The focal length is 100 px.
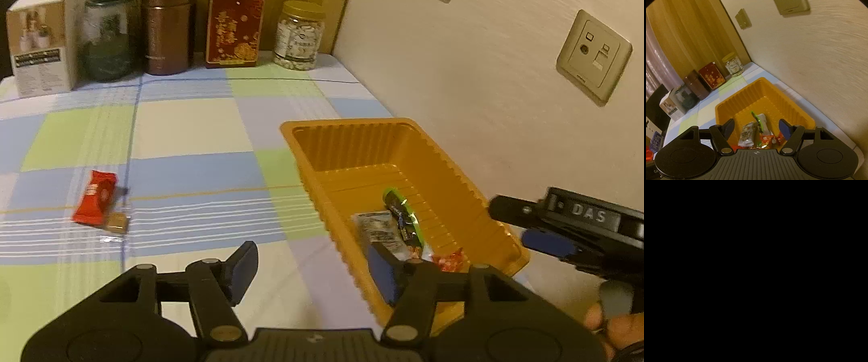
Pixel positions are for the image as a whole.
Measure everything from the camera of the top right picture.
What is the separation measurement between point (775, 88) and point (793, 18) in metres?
0.197

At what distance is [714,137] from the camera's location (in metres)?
0.072

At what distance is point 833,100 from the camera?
18.1cm

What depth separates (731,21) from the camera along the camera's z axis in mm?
532

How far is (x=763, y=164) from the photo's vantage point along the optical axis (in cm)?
4.6

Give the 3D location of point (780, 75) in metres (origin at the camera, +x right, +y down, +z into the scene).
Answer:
(0.097, -0.080, 0.401)

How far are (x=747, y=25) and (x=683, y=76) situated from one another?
0.542 meters

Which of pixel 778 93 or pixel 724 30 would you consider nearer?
pixel 778 93

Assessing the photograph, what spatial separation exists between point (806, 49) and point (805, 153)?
0.645 feet

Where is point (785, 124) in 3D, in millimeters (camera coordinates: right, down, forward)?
(33, 32, 110)

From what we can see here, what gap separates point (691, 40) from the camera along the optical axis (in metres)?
0.501

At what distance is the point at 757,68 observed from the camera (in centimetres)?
60.3

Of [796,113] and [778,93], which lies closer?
[796,113]

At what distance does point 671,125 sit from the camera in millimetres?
582

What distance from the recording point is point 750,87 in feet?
1.213

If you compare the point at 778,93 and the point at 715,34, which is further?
the point at 715,34

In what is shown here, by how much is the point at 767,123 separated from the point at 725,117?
14.8 cm
